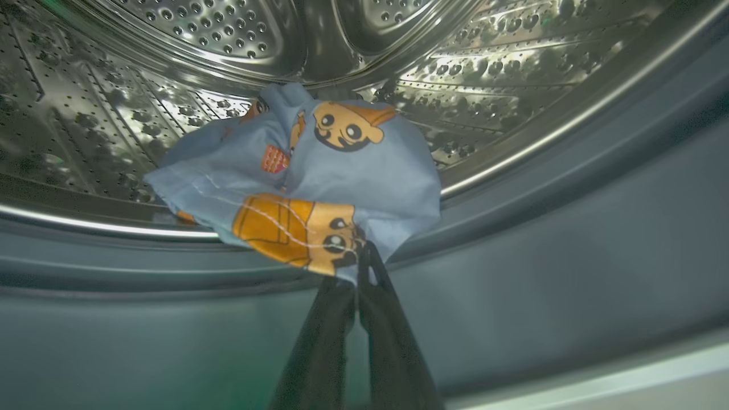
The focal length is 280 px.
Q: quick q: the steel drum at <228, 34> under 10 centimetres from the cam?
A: No.
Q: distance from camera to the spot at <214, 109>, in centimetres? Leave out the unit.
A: 32.3
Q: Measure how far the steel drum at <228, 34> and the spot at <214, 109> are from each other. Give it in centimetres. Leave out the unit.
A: 9.1
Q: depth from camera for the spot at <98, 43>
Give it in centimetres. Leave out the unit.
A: 26.8
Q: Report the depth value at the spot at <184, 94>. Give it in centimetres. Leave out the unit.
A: 31.3
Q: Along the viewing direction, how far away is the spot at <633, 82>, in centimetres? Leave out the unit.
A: 9.1
